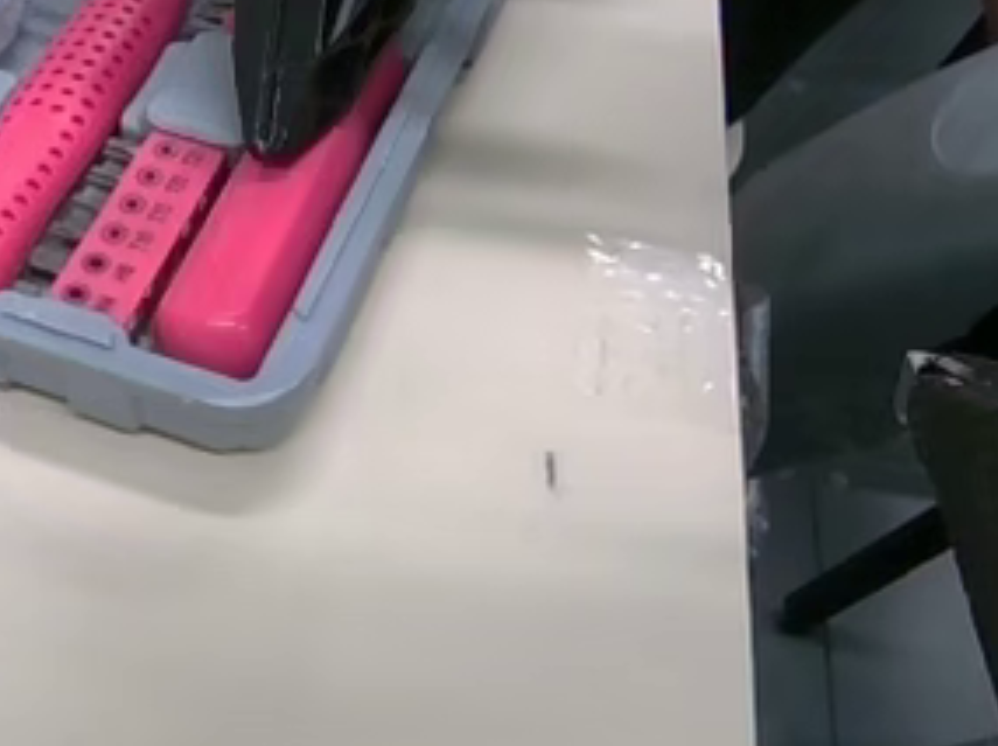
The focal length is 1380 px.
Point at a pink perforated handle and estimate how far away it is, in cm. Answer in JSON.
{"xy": [64, 127], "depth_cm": 25.9}
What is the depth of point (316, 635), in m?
0.212
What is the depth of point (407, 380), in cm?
24.4
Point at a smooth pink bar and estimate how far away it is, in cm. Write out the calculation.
Position in the image: (278, 232)
Edges: (232, 172), (330, 227)
Size in the image = √((330 - 232)² + (227 - 172)²) = 112 px
Actual size ≈ 2.1 cm
Distance from the camera = focal length · actual size / size in the image = 1380 · 2.1 / 112 = 25.9 cm
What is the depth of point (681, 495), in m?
0.232
